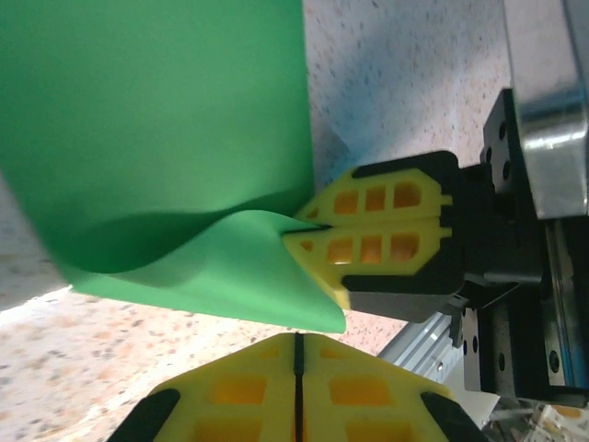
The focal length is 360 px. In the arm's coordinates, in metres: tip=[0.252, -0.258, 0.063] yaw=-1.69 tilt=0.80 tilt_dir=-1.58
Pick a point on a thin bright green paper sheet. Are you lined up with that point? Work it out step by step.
Thin bright green paper sheet: at (154, 115)
Where the gripper would land if lowered straight down: (210, 288)
Offset right in the picture ≈ -0.007 m
Offset up in the picture ≈ 0.056 m
Picture right, in the arm's axes = (cos(yaw), sin(yaw)) = (cos(-1.69), sin(-1.69)) = (-0.119, -0.993)
Picture up, in the arm's axes = (-sin(yaw), cos(yaw)) = (0.993, -0.119)
Move = offset right × picture right + offset up × picture up = -0.007 × (-0.119, -0.993) + 0.056 × (0.993, -0.119) = (0.056, 0.000) m
Target = tip + move = (0.252, -0.258) + (0.056, 0.000) = (0.308, -0.258) m
Distance to move = √(0.056² + 0.000²) = 0.056 m
Lined up (within 0.02 m)? 0.056 ≥ 0.02, so no
